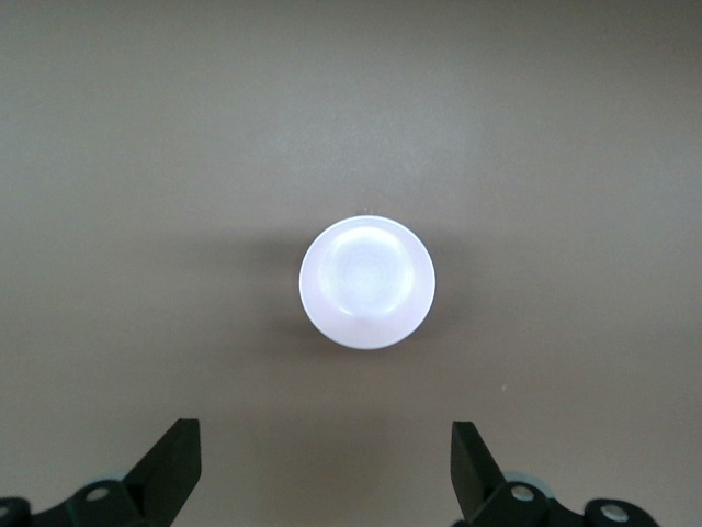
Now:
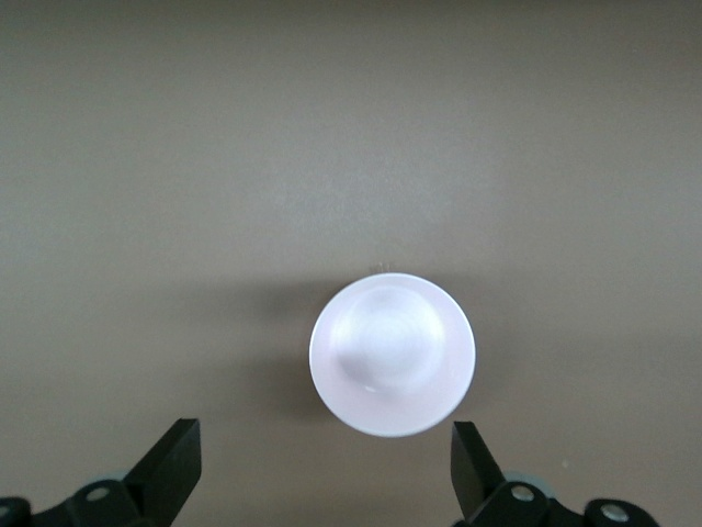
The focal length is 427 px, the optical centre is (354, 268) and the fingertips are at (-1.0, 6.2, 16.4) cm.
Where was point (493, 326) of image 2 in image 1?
[454, 270]
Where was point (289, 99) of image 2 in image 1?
[297, 57]
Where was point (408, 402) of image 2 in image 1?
[378, 325]
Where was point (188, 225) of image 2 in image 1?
[203, 163]
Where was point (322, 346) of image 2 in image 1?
[310, 275]
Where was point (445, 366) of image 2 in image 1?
[411, 299]
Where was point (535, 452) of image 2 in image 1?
[480, 377]
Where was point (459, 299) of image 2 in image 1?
[427, 244]
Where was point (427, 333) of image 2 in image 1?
[399, 271]
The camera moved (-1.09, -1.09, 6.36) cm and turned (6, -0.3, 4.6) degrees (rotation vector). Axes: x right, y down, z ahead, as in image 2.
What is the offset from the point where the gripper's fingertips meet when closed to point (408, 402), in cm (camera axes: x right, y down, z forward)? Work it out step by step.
Match in image 1: (378, 325)
Lens distortion: small
Without the rotation = (378, 325) rotated by (-6, 0.3, -4.6) degrees = (387, 369)
Disparity in y = 369 − 402 = -33 px
Pixels from centre = 369 − 268 = 101 px
Depth = (focal length × move down − pixels from centre × move ahead) / disparity = (427 × (-1.09) − 101 × 6.36) / (-33) = (-465.43 − 642.36) / (-33) = -1107.79 / (-33) = 33.6 cm
Right of the camera = (x − centre x) × depth / focal length = (408 − 354) × 33.6 / 427 = 4.2 cm
Down from the camera = (y − centre y) × depth / focal length = (402 − 268) × 33.6 / 427 = 10.5 cm
From the fingertips = (right, down, depth) − fingertips = (4.2, 10.5, 33.6) − (-1.0, 6.2, 16.4) = (5.2, 4.3, 17.2) cm
Would the fingertips close on that exact spot? no
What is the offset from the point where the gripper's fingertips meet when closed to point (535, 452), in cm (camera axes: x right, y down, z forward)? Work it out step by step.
Match in image 1: (480, 377)
Lens distortion: small
Without the rotation = (480, 377) rotated by (-6, 0.3, -4.6) degrees = (497, 415)
Disparity in x = 497 − 535 = -38 px
Pixels from centre = 497 − 354 = 143 px
Depth = (focal length × move right − pixels from centre × move ahead) / disparity = (427 × (-1.09) − 143 × 6.36) / (-38) = (-465.43 − 909.48) / (-38) = -1374.91 / (-38) = 36.2 cm
Right of the camera ≈ 15.5 cm
Down from the camera ≈ 15.8 cm
From the fingertips = (right, down, depth) − fingertips = (15.5, 15.8, 36.2) − (-1.0, 6.2, 16.4) = (16.5, 9.6, 19.8) cm
Would the fingertips close on that exact spot? no
